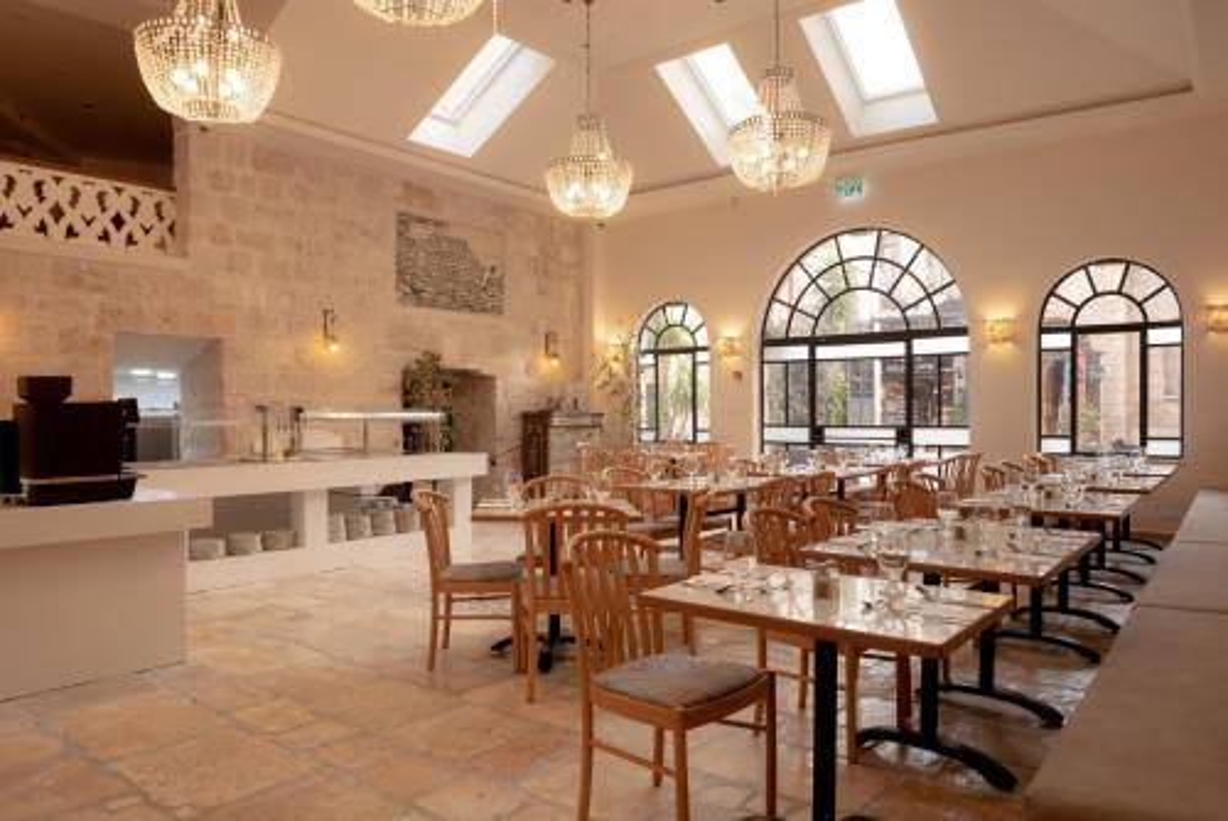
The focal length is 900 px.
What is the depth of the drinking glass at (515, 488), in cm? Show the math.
Endpoints: (513, 468), (515, 509)
Actual size ≈ 25.8 cm
Size in the image = √((515 - 513)² + (509 - 468)²) = 41 px
Distance = focal length × actual size / size in the image = 900 × 25.8 / 41 = 566.3 cm
